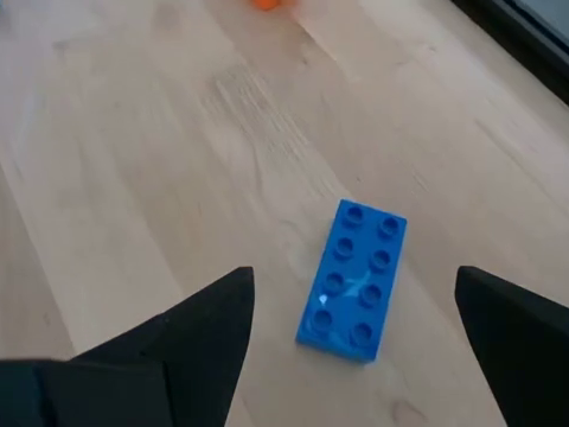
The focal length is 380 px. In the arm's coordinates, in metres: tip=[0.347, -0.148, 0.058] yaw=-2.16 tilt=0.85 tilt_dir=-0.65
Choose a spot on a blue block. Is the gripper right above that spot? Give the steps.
Blue block: at (352, 279)
Spot straight below the gripper: (337, 318)
Offset right in the image ≈ 0.007 m
Offset up in the image ≈ 0.017 m
Image right, in the arm's axes = (cos(yaw), sin(yaw)) = (cos(-2.16), sin(-2.16)) = (-0.556, -0.831)
Image up, in the arm's axes = (-sin(yaw), cos(yaw)) = (0.831, -0.556)
Move = offset right × image right + offset up × image up = 0.007 × (-0.556, -0.831) + 0.017 × (0.831, -0.556) = (0.010, -0.015) m
New position = tip + move = (0.347, -0.148) + (0.010, -0.015) = (0.357, -0.163) m
Length of the move = √(0.010² + (-0.015)²) = 0.018 m
Lined up (within 0.02 m)? 0.018 < 0.02, so yes
